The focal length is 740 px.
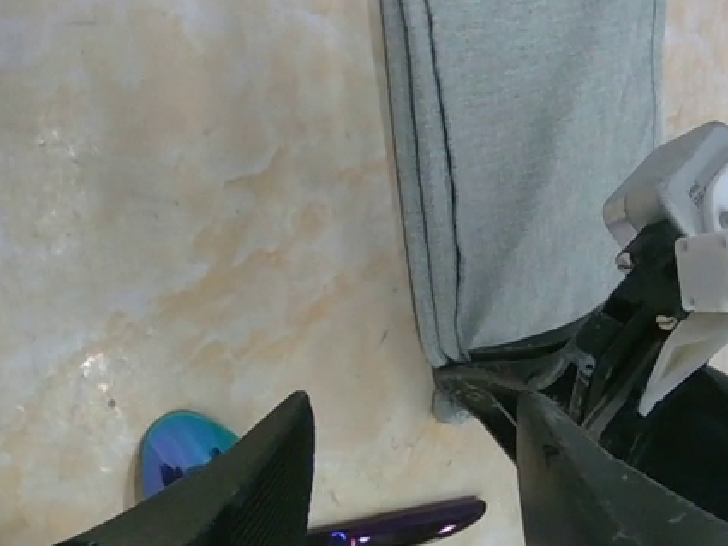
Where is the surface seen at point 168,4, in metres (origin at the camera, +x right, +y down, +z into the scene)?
(-0.057, -0.079, 0.227)

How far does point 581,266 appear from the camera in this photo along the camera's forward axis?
1.396ft

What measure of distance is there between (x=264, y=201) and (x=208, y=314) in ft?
0.143

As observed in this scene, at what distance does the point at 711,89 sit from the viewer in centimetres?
53.6

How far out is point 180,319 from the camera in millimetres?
245

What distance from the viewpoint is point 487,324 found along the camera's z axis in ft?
1.209

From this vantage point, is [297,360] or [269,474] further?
[297,360]

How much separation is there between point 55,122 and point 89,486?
0.355 ft

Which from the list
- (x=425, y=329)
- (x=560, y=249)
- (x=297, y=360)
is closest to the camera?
(x=297, y=360)

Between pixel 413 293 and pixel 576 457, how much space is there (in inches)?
8.84

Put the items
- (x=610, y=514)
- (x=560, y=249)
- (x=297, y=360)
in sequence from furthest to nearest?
(x=560, y=249), (x=297, y=360), (x=610, y=514)

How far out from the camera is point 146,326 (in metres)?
0.236

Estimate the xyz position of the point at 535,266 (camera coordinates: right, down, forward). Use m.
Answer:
(0.092, -0.003, 0.391)

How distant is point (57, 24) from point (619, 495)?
7.38 inches

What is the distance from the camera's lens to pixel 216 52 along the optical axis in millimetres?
241

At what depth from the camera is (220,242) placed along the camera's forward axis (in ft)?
0.826

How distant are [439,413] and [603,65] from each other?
0.214 meters

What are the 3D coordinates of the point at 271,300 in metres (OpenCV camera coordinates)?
(-0.033, 0.010, 0.270)

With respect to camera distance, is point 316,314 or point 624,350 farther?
point 316,314

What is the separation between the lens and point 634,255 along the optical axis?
0.198 metres

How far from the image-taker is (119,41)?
0.716 ft

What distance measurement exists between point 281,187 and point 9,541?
0.140 meters

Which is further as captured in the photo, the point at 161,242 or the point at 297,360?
the point at 297,360
